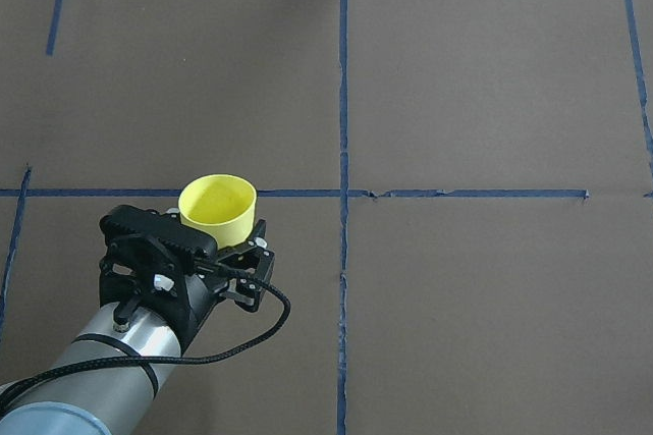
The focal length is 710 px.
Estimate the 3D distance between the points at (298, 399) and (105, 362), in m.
0.33
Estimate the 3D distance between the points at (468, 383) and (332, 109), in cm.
40.0
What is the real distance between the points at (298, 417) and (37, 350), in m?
0.31
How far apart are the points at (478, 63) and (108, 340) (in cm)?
66.0
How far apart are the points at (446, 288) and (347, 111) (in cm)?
27.6
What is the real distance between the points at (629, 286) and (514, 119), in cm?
26.3
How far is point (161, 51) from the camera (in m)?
0.97
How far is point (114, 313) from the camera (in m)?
0.54
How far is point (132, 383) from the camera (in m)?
0.52
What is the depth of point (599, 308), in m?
0.85
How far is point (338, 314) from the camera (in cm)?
84.3
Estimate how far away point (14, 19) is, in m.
0.99
